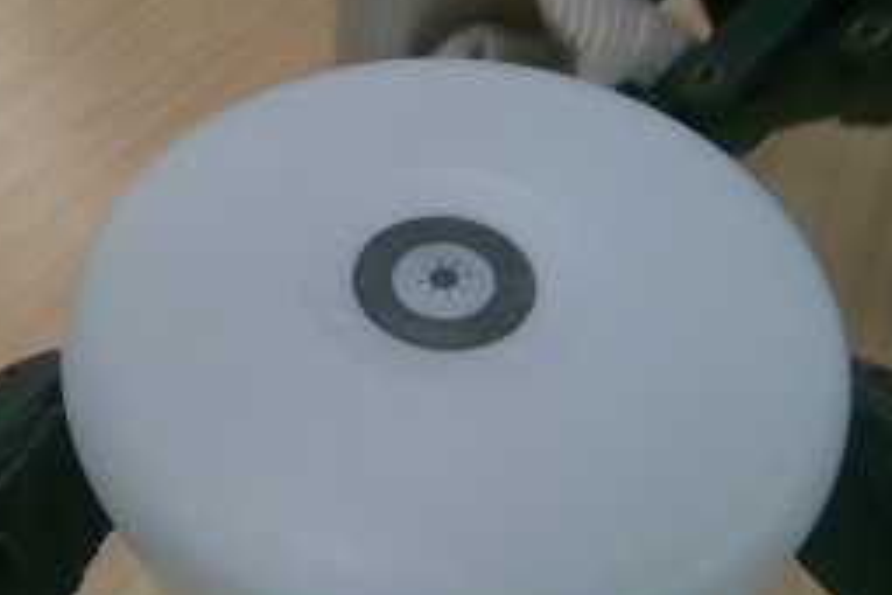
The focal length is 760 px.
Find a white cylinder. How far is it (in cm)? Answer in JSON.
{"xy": [456, 358], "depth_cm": 6.4}
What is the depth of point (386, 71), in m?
0.089
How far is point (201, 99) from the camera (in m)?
0.298
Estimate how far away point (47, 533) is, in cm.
7.6
